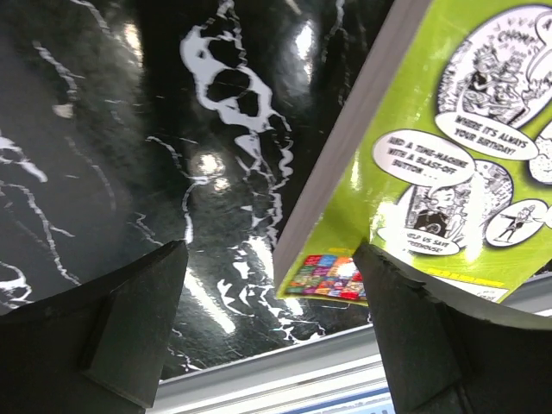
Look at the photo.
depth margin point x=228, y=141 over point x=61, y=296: 5.2 cm
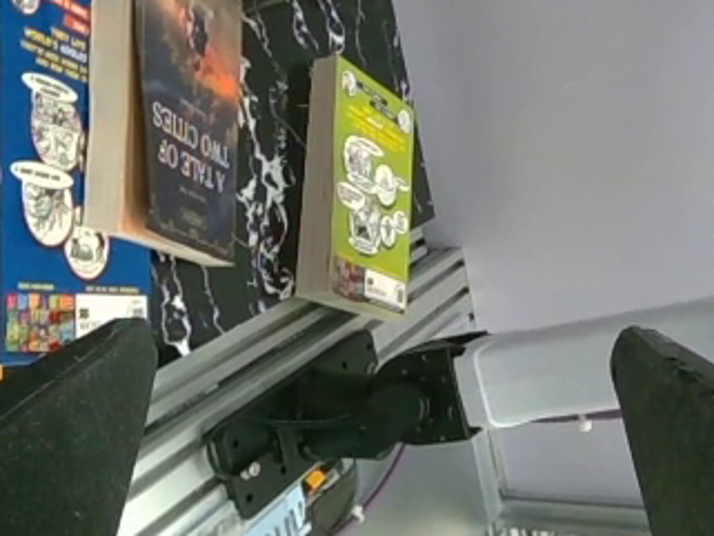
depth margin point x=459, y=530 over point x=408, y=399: 30.9 cm
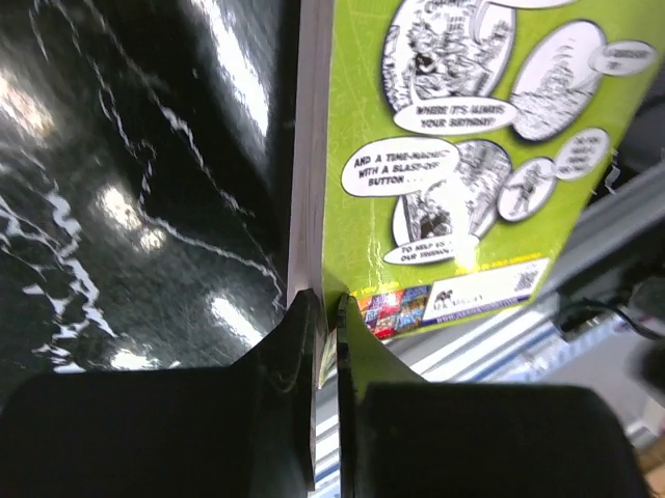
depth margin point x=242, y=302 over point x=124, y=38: 6.6 cm
